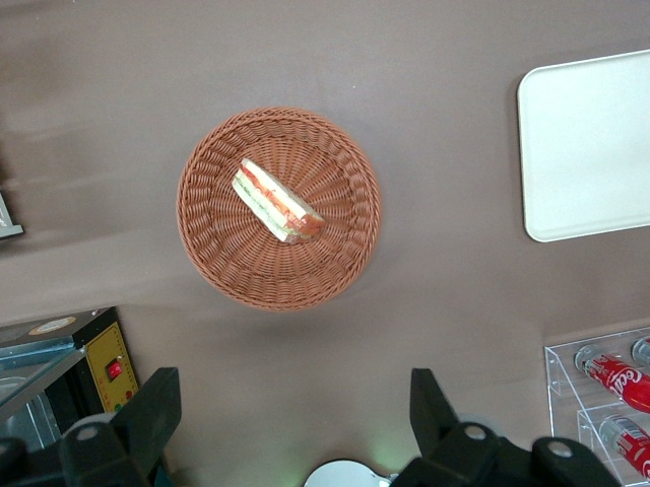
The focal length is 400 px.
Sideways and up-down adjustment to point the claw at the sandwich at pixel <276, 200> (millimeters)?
52 millimeters to the left and 56 millimeters up
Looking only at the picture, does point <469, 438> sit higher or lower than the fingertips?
Lower
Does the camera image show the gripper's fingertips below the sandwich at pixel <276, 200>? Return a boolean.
True
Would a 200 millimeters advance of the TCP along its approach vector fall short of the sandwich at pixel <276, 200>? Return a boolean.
True
